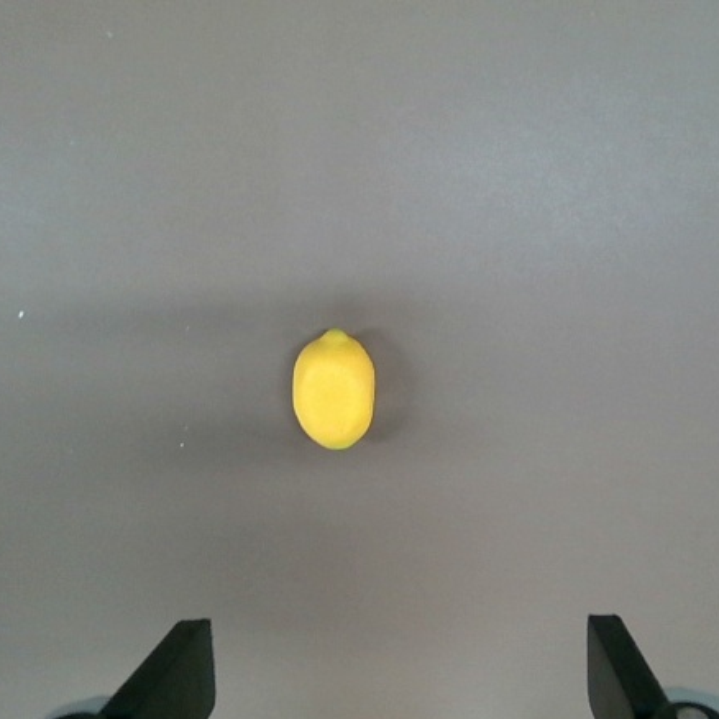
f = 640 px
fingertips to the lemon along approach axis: 31.0 centimetres.
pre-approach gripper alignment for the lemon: Left: 6.6 centimetres; up: 3.9 centimetres.
